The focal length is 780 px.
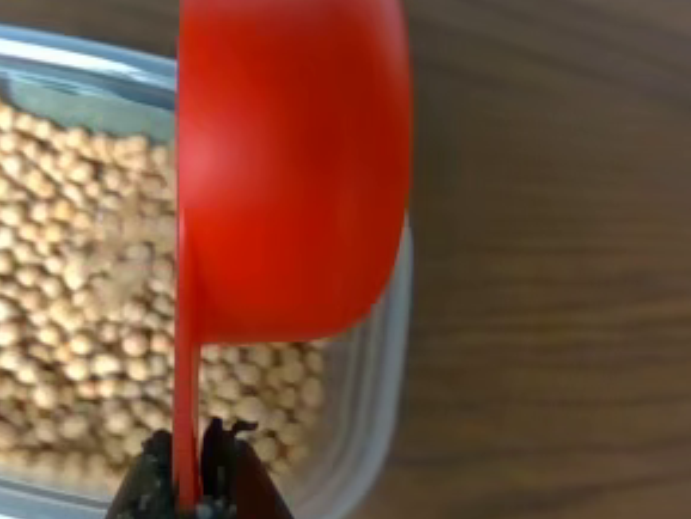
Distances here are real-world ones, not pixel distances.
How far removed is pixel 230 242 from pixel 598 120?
0.26 metres

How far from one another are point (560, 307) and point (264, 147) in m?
0.23

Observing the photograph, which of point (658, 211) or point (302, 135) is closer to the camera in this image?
point (302, 135)

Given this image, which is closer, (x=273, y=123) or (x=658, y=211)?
(x=273, y=123)

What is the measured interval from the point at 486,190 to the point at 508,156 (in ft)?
0.06

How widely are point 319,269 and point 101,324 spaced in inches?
5.10

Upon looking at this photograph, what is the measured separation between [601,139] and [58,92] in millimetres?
210

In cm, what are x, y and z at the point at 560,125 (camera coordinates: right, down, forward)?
(7.8, -5.1, 31.5)

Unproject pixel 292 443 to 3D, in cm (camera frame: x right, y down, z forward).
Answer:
(-1.4, 4.8, 20.4)

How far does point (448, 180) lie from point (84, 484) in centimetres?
17.0

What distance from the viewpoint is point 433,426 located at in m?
0.27

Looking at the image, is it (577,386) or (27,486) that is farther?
(577,386)

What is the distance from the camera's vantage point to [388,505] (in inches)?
10.17

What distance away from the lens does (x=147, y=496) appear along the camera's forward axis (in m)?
0.08

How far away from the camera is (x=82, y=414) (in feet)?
0.64

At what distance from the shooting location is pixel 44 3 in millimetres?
264

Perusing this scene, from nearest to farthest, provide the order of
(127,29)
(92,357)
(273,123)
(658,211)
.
(273,123) < (92,357) < (127,29) < (658,211)

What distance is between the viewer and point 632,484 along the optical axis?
0.938ft

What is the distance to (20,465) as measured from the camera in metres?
0.18

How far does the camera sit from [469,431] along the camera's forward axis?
0.27m

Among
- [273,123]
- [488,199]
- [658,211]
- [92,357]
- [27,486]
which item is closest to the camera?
[273,123]

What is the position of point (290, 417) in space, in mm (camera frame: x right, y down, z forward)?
(-15, 41, 207)

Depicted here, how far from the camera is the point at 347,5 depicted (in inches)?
3.69
